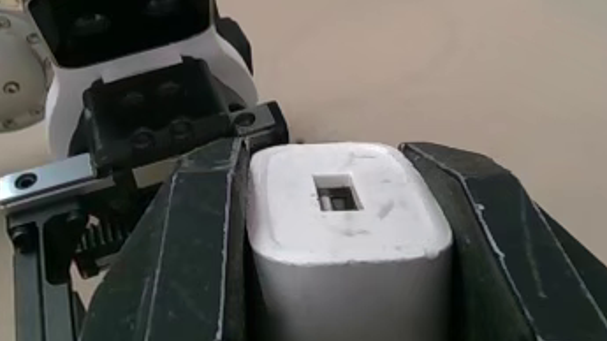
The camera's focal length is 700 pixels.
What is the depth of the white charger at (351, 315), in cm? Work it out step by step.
True size ≈ 2.0 cm
Edges: (257, 315), (449, 315)
Apparent size = 449 − 257 = 192 px
Depth = focal length × true size / apparent size = 700 × 2.0 / 192 = 7.3 cm
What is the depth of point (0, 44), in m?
0.256
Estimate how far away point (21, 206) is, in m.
0.162
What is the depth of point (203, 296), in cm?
6.1
